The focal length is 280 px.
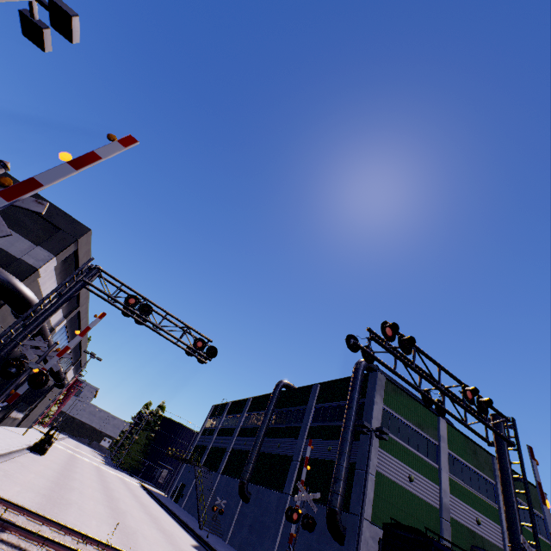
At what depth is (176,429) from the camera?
2557 inches

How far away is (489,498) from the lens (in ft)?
80.4

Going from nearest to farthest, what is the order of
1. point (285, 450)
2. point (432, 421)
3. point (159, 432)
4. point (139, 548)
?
point (139, 548), point (432, 421), point (285, 450), point (159, 432)

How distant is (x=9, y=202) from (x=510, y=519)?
16.3m

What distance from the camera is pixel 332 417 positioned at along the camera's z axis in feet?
82.4

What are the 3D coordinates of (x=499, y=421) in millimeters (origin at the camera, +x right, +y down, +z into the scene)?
(8859, 5764, 10883)

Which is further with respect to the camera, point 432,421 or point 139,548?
point 432,421

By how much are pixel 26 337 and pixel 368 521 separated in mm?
21711

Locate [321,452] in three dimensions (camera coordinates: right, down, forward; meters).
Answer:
(3.92, 15.04, 23.42)

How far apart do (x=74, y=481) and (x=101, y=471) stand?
20783 mm

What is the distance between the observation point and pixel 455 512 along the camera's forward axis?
71.1 ft

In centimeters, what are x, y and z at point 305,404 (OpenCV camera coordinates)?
(319, 1383, 2959)

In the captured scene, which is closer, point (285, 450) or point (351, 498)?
point (351, 498)

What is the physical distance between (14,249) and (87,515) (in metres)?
13.9

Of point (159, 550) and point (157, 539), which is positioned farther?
point (157, 539)

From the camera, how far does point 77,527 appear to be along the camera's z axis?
11.3 m

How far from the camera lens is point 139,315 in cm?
1437

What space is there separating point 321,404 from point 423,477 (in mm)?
9563

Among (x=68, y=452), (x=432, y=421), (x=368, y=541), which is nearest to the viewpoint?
(x=368, y=541)

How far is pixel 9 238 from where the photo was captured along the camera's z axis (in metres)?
14.2

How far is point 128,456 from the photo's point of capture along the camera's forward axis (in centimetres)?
5775

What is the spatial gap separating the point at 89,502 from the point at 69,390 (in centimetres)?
7551

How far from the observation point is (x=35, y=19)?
7422mm
